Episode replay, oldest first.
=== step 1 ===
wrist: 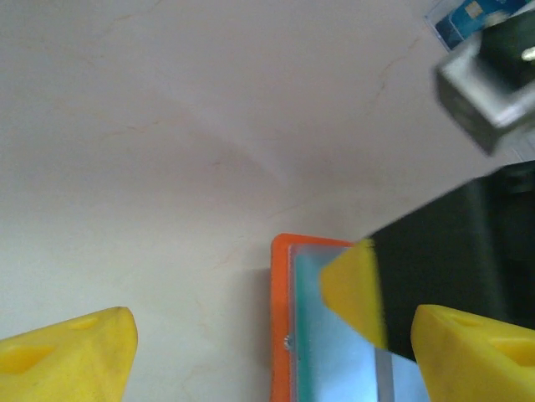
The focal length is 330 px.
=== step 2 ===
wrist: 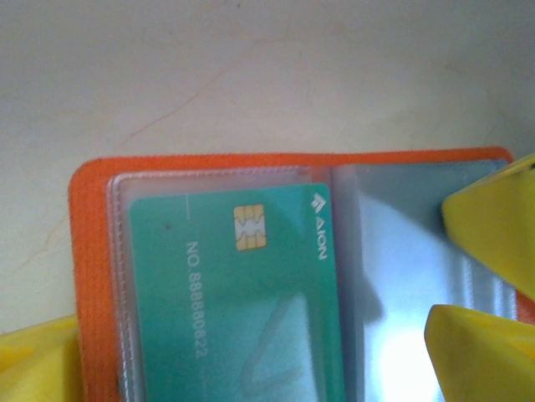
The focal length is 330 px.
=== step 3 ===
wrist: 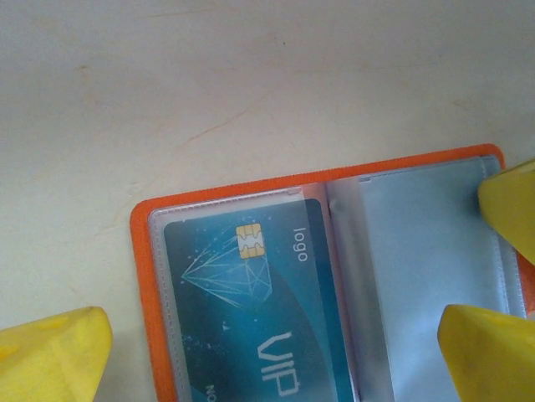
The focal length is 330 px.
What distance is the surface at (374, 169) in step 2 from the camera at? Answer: approx. 10.1 centimeters
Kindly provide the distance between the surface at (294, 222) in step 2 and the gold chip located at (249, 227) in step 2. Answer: approx. 1.3 centimeters
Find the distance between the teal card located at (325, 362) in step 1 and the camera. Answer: approx. 14.6 centimeters
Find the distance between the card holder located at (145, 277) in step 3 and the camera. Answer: approx. 11.6 centimeters
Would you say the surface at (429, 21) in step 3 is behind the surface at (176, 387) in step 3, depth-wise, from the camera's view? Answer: yes
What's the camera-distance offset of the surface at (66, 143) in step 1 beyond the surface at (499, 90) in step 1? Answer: approx. 5.2 centimeters
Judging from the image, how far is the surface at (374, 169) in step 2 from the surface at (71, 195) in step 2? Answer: approx. 8.3 centimeters
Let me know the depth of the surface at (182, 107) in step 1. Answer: approx. 19.7 centimeters
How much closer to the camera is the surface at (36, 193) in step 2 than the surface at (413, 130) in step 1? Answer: 15.2 centimeters
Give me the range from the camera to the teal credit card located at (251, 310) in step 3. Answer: approx. 11.5 centimeters
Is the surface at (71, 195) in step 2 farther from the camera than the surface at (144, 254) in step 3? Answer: no
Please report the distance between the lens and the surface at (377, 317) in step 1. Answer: approx. 10.2 centimeters
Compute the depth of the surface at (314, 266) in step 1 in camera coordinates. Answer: approx. 15.6 centimeters
